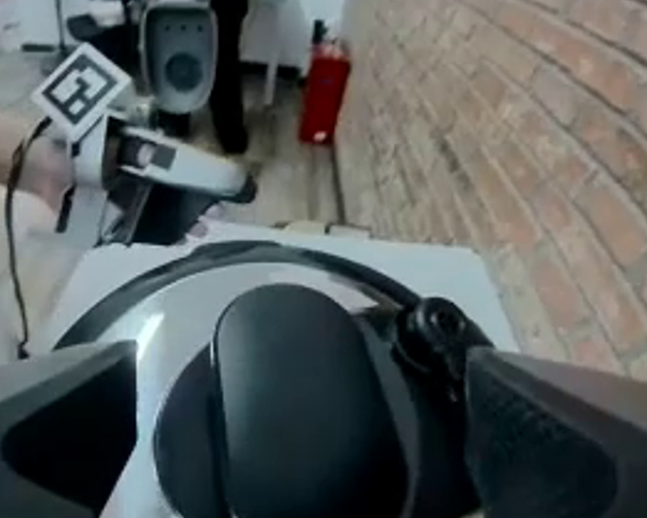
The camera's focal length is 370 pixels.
**How far away from the viewer does the point at 293,127 sit?**
2115 mm

**Distance of the point at 534,33 from the lens?**
449 mm

**How much distance separates the camera from the point at 199,162?**
265 mm

**The point at 400,236 — depth?**
951 mm

**Of the two, the point at 33,135 and the point at 30,68, which one is farther back?**
the point at 30,68

**What's the camera's distance to the point at 254,144?**
1934 mm

